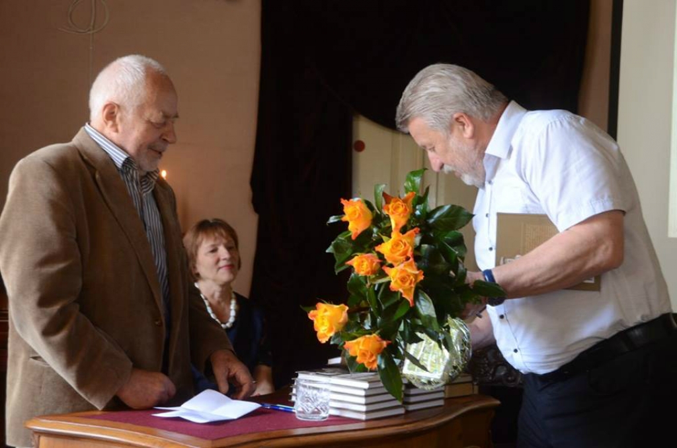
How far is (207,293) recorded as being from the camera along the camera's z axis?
4.16 meters

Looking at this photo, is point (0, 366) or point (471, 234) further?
point (471, 234)

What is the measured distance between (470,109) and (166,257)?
39.7 inches

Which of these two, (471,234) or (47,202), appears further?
(471,234)

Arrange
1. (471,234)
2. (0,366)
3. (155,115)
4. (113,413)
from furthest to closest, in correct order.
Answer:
1. (471,234)
2. (0,366)
3. (155,115)
4. (113,413)

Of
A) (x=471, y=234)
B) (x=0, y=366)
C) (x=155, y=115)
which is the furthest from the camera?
(x=471, y=234)

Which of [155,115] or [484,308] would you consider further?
[155,115]

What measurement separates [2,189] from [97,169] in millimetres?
2699

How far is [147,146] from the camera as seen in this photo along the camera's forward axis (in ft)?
8.36

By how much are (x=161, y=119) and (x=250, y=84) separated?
297 cm

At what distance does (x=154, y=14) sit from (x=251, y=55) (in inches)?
25.5

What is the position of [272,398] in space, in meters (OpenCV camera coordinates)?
(-0.19, 0.49, 2.44)

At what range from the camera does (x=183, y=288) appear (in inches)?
105

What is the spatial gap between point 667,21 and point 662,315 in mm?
2096

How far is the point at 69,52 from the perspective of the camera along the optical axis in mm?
5031

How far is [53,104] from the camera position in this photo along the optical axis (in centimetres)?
498

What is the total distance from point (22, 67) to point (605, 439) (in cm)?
402

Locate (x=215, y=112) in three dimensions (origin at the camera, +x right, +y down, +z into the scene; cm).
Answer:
(-78, -70, 539)

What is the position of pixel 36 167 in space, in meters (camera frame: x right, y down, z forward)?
(-0.80, -0.15, 2.27)

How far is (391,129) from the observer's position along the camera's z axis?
5609 mm

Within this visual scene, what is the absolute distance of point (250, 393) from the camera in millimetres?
2574

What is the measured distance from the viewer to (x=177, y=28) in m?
5.29

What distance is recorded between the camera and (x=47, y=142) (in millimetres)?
4961
